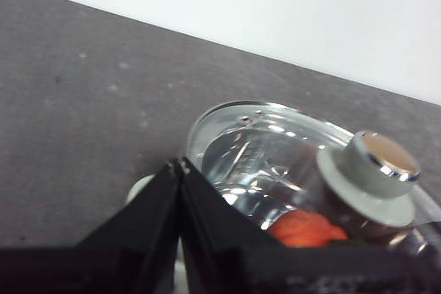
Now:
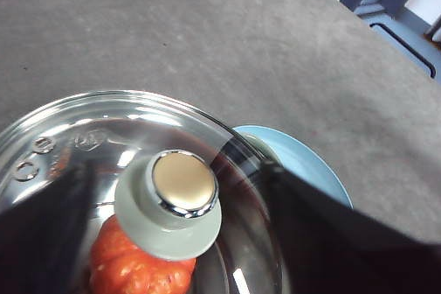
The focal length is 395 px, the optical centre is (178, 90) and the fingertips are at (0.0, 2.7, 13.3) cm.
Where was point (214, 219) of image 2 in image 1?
[408, 207]
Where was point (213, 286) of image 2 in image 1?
out of view
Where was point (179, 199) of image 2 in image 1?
[385, 160]
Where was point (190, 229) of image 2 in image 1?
[385, 203]
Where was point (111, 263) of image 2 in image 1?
[286, 238]
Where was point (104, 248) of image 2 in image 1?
[282, 226]
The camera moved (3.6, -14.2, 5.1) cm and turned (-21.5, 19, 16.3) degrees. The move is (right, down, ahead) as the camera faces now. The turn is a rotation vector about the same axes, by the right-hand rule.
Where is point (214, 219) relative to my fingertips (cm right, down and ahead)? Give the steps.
Match in image 1: (408, 207)
Lens distortion: small
Corrected for the turn = (408, 207) rotated by (21.5, -19, -16.3) degrees = (255, 9)
Parallax in y = 9 − 219 = -210 px
Pixels from centre = 9 − 90 = -81 px
Depth = (focal length × move down − pixels from centre × move ahead) / parallax = (395 × (-14.2) − (-81) × 5.1) / (-210) = (-5609 − (-413.1)) / (-210) = -5195.9 / (-210) = 24.7 cm
Right of the camera = (x − centre x) × depth / focal length = (214 − 178) × 24.7 / 395 = 2.3 cm
Down from the camera = (y − centre y) × depth / focal length = (219 − 90) × 24.7 / 395 = 8.1 cm
Offset = (right, down, depth) − fingertips = (2.3, 8.1, 24.7) − (0.0, 2.7, 13.3) = (2.3, 5.4, 11.4) cm
Would closing now pinch that exact spot? no
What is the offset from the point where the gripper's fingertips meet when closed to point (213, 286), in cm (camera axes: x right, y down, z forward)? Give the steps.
Match in image 1: out of view, so can't triangulate
Depth by eye ≈ 34.9 cm
Right of the camera ≈ 3.1 cm
Down from the camera ≈ 17.1 cm
Offset = (right, down, depth) − fingertips = (3.1, 17.1, 34.9) − (0.0, 2.7, 13.3) = (3.1, 14.4, 21.6) cm
Would closing now pinch that exact spot? no
